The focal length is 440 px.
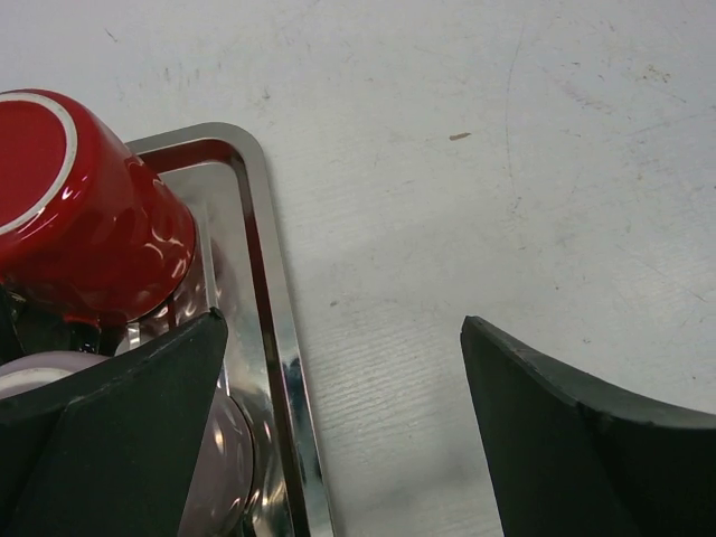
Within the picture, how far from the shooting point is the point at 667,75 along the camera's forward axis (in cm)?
26.0

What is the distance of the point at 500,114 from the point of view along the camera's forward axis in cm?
25.9

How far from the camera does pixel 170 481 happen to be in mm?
110

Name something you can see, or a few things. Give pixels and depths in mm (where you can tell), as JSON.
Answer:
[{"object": "pale mug", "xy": [35, 375]}, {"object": "red mug", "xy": [78, 212], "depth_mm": 168}]

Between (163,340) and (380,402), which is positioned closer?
(163,340)

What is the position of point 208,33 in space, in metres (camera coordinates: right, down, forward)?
(-0.103, -0.168, 0.304)

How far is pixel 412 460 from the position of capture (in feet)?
0.65

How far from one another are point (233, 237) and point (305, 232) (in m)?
0.04

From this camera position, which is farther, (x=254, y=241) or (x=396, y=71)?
(x=396, y=71)

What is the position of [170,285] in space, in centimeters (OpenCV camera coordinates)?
(-9.7, 0.6, 23.0)

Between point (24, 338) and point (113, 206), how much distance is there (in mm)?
111

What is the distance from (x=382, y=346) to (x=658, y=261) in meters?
0.15

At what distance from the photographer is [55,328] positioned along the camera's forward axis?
0.763ft

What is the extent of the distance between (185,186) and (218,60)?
0.324 feet

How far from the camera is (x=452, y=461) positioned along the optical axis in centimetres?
19.6

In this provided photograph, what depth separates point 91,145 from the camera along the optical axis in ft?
0.57

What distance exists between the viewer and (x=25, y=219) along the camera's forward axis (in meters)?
0.16

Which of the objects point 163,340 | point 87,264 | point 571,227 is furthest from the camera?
point 571,227
